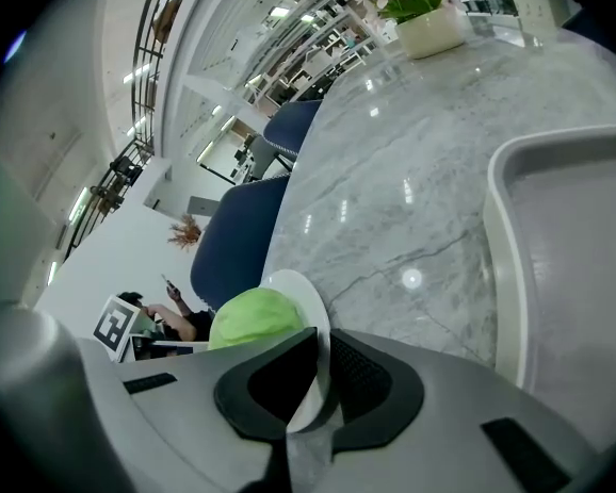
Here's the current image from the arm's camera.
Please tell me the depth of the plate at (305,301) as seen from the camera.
13.9 centimetres.
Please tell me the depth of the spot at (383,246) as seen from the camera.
10.5 centimetres.
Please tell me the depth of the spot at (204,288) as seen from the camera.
28.6 centimetres.
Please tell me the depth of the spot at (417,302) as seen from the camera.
7.3 centimetres.
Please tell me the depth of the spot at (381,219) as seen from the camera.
11.5 centimetres.
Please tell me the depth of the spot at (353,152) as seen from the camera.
18.1 centimetres.
